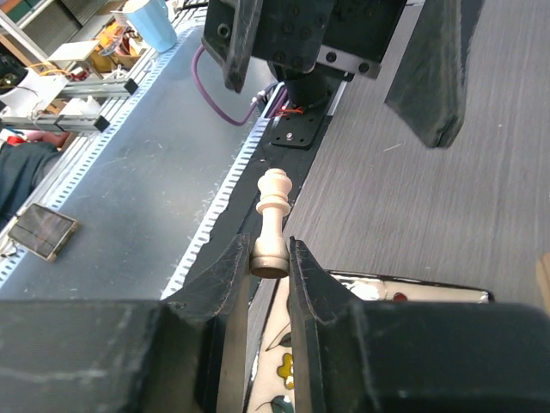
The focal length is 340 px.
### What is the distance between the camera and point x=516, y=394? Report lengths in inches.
It's roughly 1.1 inches from the lens.

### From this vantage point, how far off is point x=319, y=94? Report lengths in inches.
It's 19.8 inches away.

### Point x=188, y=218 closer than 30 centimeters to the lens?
no

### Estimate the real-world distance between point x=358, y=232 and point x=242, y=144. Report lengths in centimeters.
Straight line: 25.0 centimeters.

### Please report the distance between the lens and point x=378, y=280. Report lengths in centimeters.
It's 33.6 centimeters away.

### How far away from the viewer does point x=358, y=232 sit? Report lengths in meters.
It's 0.394 meters away.

